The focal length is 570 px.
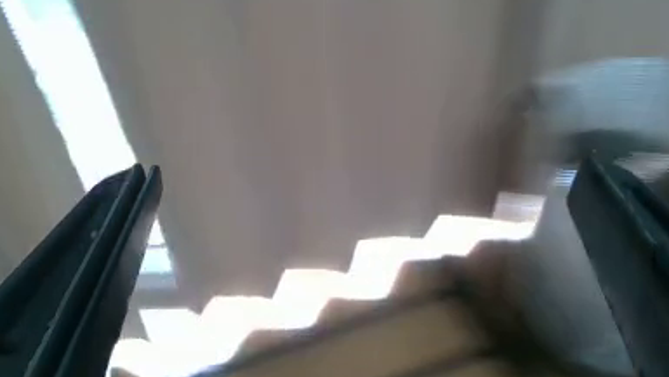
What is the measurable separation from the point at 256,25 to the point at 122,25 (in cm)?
18.8

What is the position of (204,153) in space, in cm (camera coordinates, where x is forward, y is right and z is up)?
(93.2, -21.4, 5.7)

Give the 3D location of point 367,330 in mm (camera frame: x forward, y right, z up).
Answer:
(1173, 66, -293)

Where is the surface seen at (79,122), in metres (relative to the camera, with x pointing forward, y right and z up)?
(0.810, -0.366, 0.095)

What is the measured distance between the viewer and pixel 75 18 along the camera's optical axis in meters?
0.71

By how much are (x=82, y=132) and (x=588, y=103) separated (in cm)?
86.9

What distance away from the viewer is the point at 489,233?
134.6 cm

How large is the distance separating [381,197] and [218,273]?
14.04 inches

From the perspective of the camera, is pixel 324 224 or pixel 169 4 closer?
pixel 169 4

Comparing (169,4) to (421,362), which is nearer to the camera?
(169,4)

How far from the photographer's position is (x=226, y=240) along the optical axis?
3.503ft

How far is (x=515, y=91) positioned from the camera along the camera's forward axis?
1.12m

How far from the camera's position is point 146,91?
824 mm

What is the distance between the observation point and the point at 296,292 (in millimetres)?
1215

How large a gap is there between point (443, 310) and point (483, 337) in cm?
9.9

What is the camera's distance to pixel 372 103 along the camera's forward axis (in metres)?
0.99

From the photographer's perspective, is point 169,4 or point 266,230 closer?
point 169,4

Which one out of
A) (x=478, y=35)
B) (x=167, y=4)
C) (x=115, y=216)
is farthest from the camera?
(x=478, y=35)

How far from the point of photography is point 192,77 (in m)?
0.84

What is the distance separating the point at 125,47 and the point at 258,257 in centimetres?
48.8

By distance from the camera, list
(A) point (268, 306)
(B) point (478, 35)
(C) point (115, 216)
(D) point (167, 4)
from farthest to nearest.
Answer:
(A) point (268, 306), (B) point (478, 35), (D) point (167, 4), (C) point (115, 216)

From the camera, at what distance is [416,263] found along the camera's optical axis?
1.30 metres

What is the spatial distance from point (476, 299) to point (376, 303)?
0.21m
